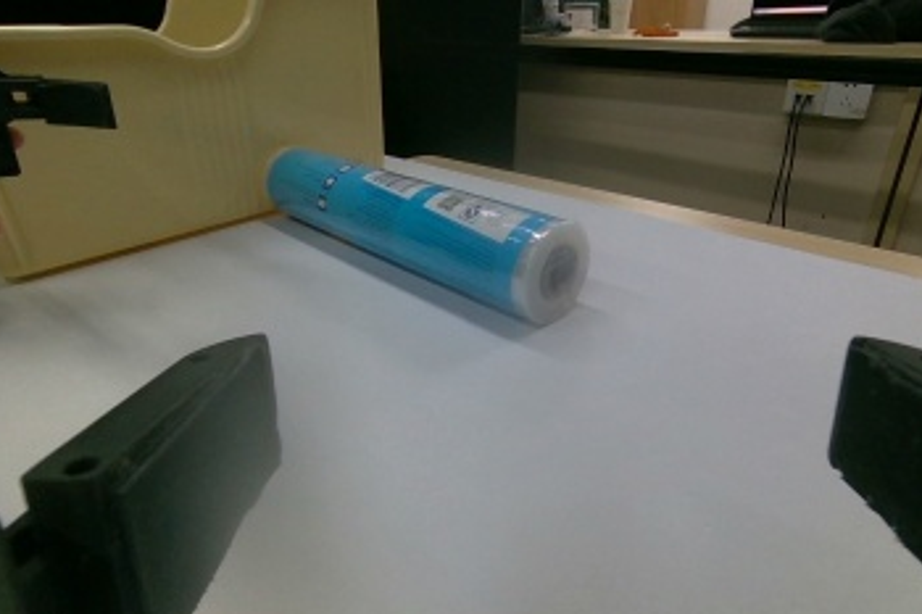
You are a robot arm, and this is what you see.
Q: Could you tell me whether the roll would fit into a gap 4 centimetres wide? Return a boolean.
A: false
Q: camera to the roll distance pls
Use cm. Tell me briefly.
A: Its depth is about 31.2 centimetres.
